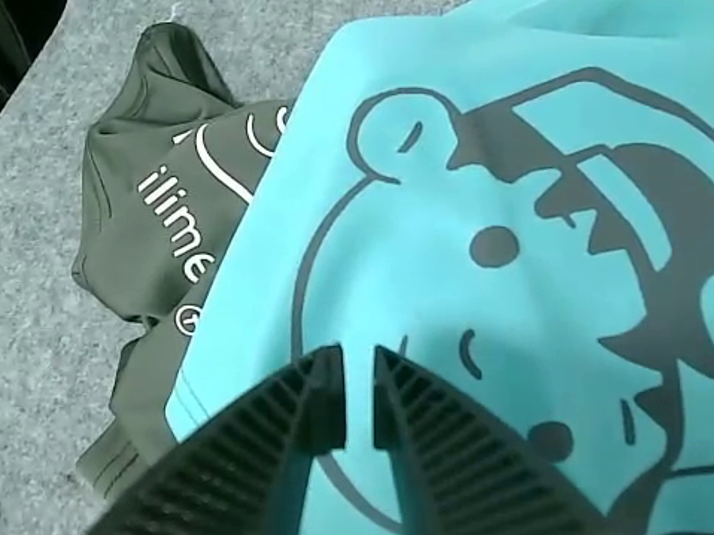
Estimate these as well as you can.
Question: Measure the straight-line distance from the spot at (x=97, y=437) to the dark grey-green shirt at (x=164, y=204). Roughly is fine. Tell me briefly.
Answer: approx 11 centimeters

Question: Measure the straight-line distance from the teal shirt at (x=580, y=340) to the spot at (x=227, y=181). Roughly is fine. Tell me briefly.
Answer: approx 16 centimeters

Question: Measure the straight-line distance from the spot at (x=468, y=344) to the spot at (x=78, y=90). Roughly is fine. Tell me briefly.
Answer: approx 29 centimeters

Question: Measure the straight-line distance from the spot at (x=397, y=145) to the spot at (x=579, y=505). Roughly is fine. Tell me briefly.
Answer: approx 9 centimeters

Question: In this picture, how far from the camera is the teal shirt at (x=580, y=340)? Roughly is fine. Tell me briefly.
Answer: About 14 centimeters.

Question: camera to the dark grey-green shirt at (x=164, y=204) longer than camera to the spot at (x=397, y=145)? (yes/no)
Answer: Yes.

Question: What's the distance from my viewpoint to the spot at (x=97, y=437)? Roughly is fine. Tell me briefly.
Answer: Estimated at 30 centimeters.

